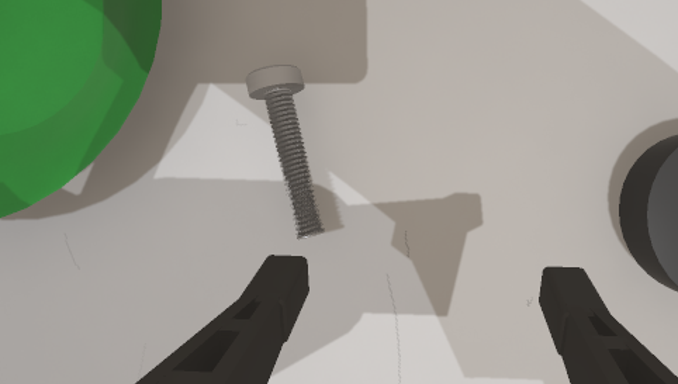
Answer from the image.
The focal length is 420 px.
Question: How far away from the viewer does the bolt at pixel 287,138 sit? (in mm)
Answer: 148 mm

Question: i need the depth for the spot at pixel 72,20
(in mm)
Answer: 170 mm

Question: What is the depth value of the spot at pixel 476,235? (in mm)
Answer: 148 mm

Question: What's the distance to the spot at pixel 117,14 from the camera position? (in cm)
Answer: 16.2 cm

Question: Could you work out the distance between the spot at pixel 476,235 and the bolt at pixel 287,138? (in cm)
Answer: 7.6 cm

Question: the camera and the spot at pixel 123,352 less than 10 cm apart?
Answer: No

